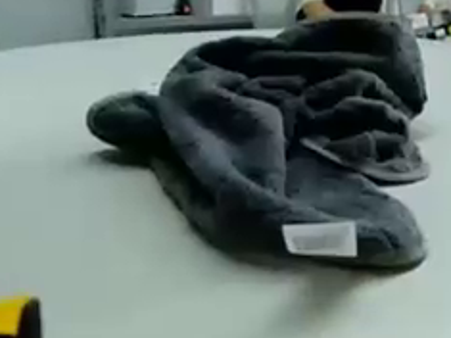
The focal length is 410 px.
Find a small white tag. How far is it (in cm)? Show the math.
Pixel: (331, 239)
Edge pixels: (284, 239), (356, 239)
Apparent size = 356 - 284 = 72 px
Actual size ≈ 3.2 cm
Distance = focal length · actual size / apparent size = 410 · 3.2 / 72 = 18.2 cm
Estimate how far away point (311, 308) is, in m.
0.188
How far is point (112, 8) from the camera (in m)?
2.273
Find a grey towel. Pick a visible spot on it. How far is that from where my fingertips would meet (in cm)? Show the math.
Where the fingertips would meet: at (271, 278), depth ≈ 12.4 cm
Grey towel: at (261, 133), depth ≈ 28.4 cm
Ahead = object depth - fingertip depth = 28.4 - 12.4 = 16.0 cm
Right of the fingertips ≈ -1.0 cm
Down from the fingertips ≈ -4.2 cm
Total distance = √(ahead² + right² + down²) = √(16.0² + (-1.0)² + (-4.2)²) = 16.6 cm
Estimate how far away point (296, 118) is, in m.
0.335
